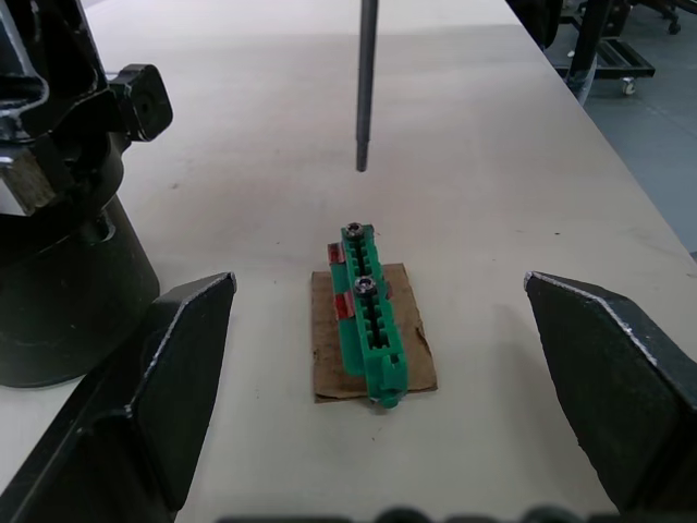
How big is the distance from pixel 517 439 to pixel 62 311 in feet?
0.324

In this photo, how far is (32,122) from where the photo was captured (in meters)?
0.063

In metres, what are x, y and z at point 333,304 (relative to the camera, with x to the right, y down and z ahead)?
(-0.003, 0.012, 0.112)

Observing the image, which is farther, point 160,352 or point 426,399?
point 426,399

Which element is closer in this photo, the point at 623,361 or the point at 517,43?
the point at 623,361

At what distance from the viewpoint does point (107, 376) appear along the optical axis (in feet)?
0.202

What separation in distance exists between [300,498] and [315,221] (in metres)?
0.081

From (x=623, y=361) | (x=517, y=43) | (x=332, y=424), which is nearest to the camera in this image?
(x=623, y=361)

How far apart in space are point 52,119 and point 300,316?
66mm

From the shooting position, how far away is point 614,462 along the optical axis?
67 mm

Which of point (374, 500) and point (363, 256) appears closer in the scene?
point (374, 500)

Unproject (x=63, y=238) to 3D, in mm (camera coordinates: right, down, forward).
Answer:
(-53, -4, 80)

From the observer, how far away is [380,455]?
0.083m

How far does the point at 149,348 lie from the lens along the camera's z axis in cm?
6.6

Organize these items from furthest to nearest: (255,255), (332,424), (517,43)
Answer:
(517,43), (255,255), (332,424)

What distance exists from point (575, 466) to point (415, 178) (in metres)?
0.101

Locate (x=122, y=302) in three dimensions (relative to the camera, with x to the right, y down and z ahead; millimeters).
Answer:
(-55, 11, 105)

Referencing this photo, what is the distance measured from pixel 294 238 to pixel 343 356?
0.048 meters

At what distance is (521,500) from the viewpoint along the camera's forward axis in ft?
0.243

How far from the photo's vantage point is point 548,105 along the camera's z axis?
189 mm

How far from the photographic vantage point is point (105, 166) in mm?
84

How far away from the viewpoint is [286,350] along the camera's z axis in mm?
102
